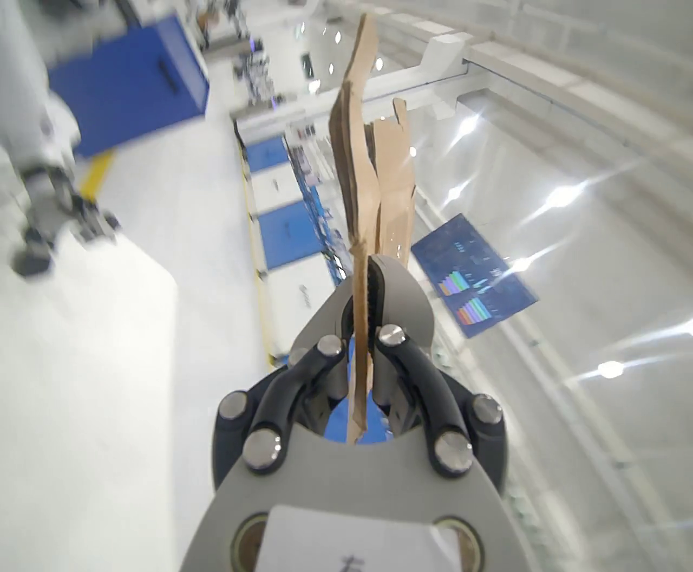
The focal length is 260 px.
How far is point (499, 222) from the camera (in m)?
4.342
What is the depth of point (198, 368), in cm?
199.9
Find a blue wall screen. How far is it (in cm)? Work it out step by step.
Location: (471, 276)
Edge pixels: (440, 226), (503, 320)
Size in pixels = √((503 - 440)² + (320 - 226)²) = 113 px
Actual size ≈ 185.2 cm
Depth = focal length · actual size / size in pixels = 260 · 185.2 / 113 = 426.1 cm
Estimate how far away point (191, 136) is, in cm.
343.8
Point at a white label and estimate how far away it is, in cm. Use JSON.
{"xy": [354, 542], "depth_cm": 4.4}
